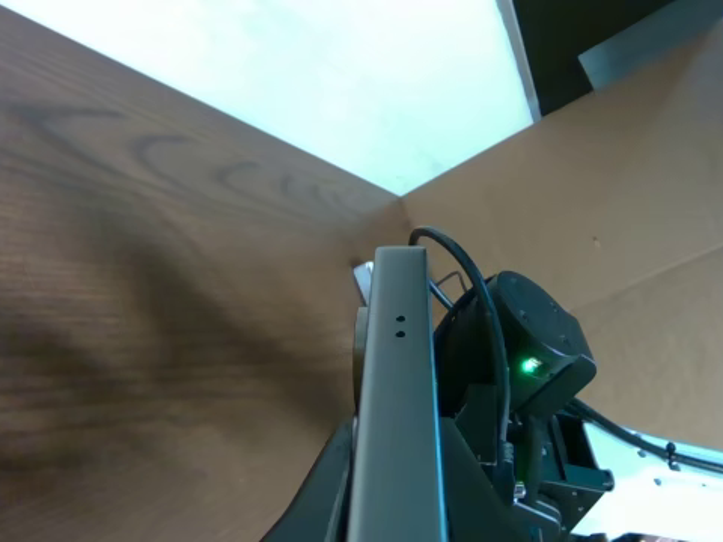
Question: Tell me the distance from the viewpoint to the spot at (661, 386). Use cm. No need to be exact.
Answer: 90 cm

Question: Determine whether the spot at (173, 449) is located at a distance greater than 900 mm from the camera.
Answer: no

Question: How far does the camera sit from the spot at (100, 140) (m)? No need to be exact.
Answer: 0.43 m

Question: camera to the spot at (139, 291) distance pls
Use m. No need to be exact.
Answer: 0.40 m

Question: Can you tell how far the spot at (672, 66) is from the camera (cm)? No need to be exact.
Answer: 93 cm

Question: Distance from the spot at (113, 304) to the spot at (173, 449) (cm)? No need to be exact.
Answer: 11 cm

